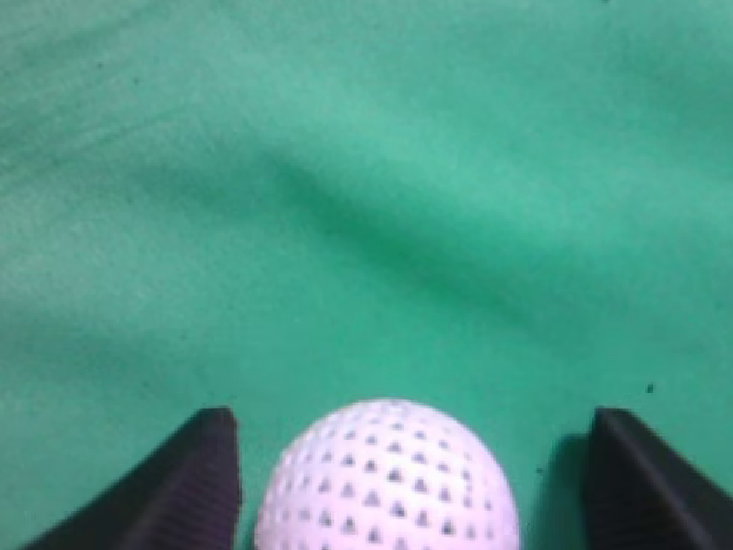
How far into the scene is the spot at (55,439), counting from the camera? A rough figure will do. around 0.14 metres
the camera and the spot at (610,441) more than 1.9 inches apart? yep
